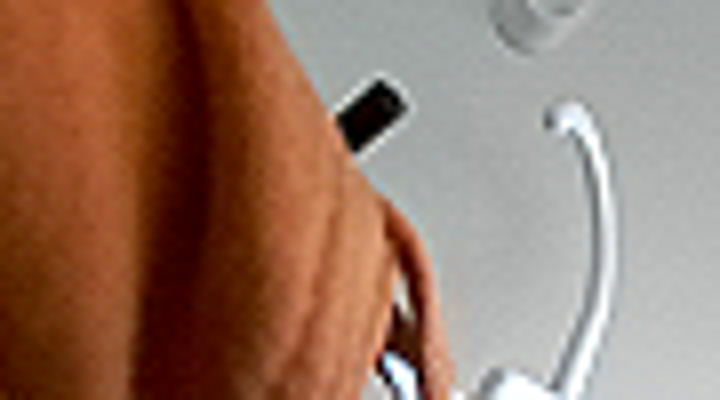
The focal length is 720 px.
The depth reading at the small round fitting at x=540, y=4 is 24.7 centimetres.
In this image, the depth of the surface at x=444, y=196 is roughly 21.9 centimetres.
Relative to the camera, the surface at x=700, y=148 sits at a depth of 25.4 centimetres.
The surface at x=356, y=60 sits 23.0 centimetres from the camera.
